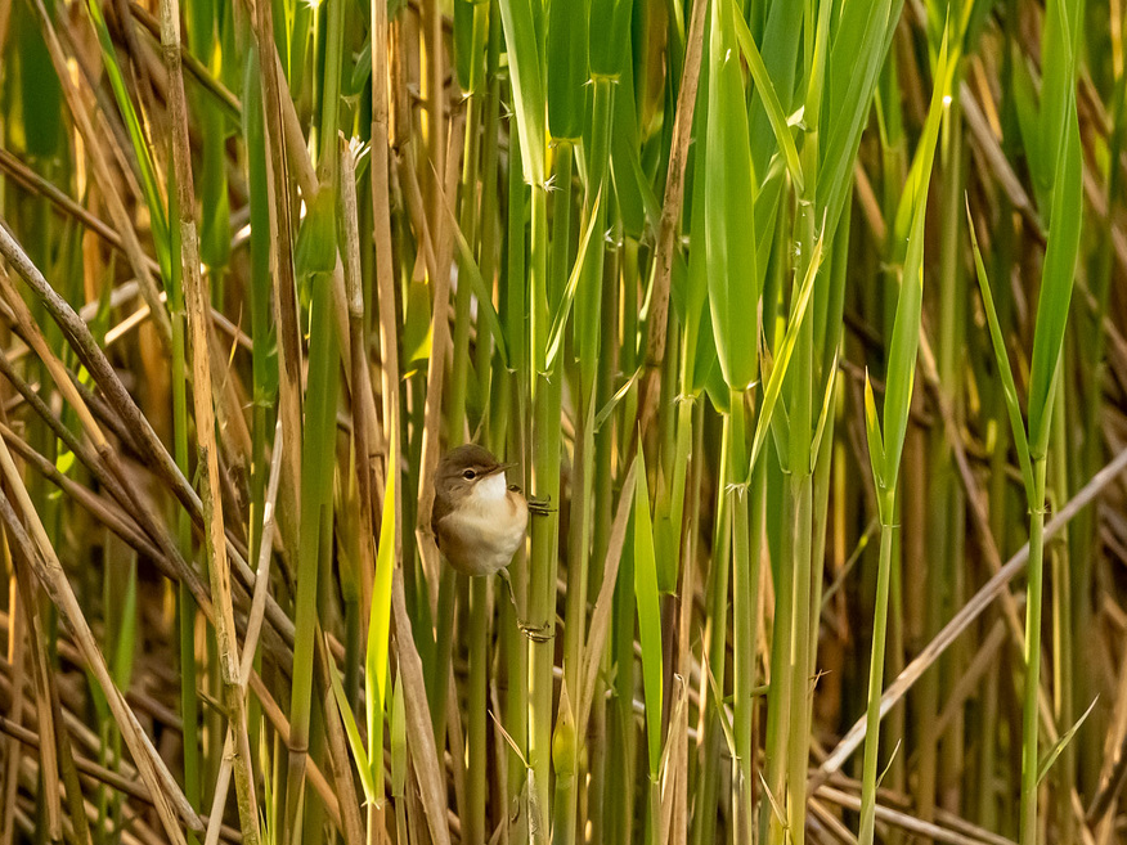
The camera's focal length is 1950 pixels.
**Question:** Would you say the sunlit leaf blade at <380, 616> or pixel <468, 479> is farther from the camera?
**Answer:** pixel <468, 479>

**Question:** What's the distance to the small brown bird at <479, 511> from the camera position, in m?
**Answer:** approx. 1.013 meters

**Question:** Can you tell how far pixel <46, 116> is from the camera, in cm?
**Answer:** approx. 121.1 centimeters

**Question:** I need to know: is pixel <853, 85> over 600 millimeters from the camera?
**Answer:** yes

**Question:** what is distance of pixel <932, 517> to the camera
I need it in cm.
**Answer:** approx. 134.1 centimeters

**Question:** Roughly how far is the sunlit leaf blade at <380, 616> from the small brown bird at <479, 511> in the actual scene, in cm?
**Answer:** approx. 13.4 centimeters

